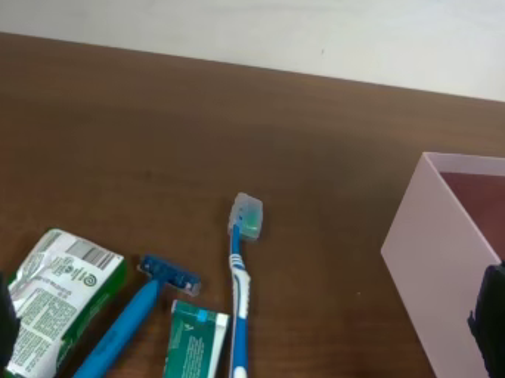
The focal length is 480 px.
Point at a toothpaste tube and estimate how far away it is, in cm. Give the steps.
Pixel: (200, 325)
Edge pixels: (170, 344), (221, 351)
Span in the image = sqrt((221 - 170)^2 + (351 - 344)^2) = 51 px
Physical span: about 2.8 cm
Distance from the camera = focal length * physical span / span in the image = 480 * 2.8 / 51 = 26.4 cm
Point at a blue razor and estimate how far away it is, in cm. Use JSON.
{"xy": [164, 272], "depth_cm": 30.1}
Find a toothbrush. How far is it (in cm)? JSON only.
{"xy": [245, 210], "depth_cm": 36.0}
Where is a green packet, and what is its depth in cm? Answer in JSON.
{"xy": [65, 284], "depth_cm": 25.4}
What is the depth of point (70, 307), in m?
0.24
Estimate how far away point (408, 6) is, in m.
0.60
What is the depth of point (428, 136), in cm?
54.5
